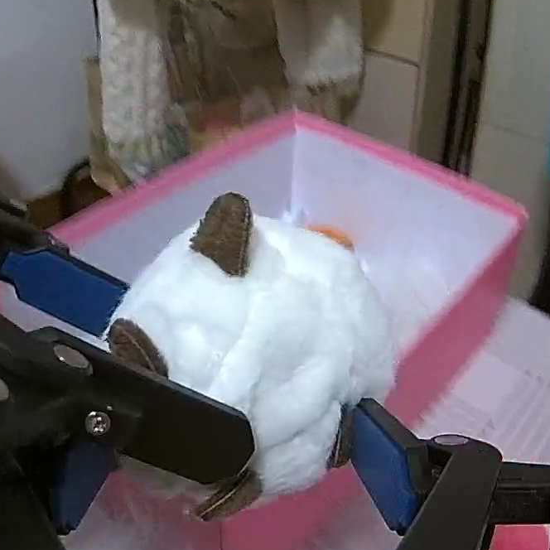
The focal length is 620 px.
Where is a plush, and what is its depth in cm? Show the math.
Pixel: (263, 315)
Edge pixels: (195, 225), (323, 474)
Size in pixels = √((323 - 195)² + (474 - 225)²) = 280 px
Physical size ≈ 6.9 cm
Distance = focal length · physical size / size in pixels = 620 · 6.9 / 280 = 15.3 cm
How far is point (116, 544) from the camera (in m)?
0.309
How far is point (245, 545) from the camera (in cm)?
24.3
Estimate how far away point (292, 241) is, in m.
0.154
